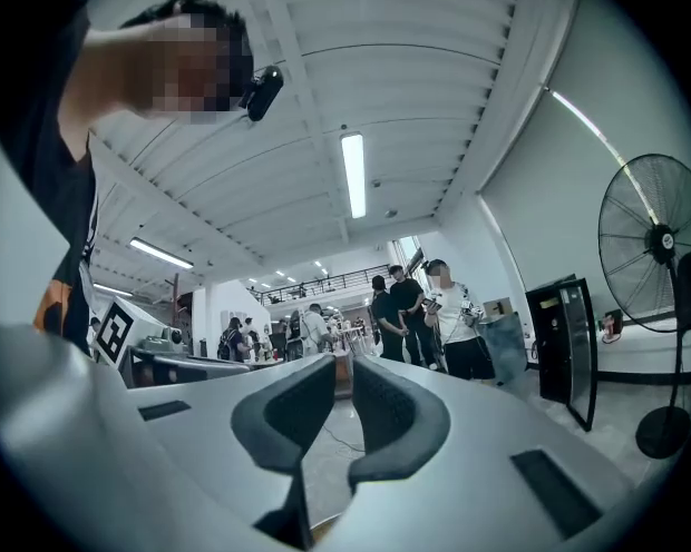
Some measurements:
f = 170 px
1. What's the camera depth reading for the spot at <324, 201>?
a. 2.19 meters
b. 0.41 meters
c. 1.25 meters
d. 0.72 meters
a. 2.19 meters
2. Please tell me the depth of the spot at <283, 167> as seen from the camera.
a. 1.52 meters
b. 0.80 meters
a. 1.52 meters
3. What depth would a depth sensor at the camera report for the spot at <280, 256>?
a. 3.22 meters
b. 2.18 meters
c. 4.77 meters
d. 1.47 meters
a. 3.22 meters
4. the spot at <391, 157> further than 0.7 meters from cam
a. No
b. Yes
b. Yes
